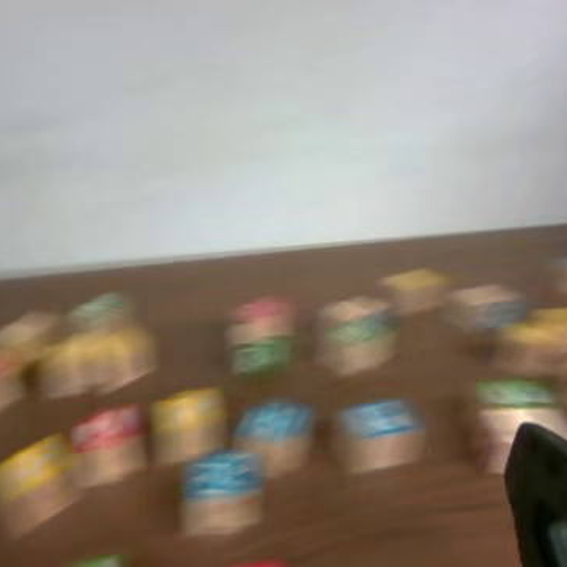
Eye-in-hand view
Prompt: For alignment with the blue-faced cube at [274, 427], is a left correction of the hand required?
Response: No.

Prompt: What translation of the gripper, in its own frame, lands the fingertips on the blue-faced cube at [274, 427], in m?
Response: right: 0.033; down: 0.157; forward: 0.186

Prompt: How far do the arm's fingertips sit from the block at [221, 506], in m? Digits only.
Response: 0.211

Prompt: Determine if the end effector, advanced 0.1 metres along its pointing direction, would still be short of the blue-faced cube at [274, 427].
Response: Yes.

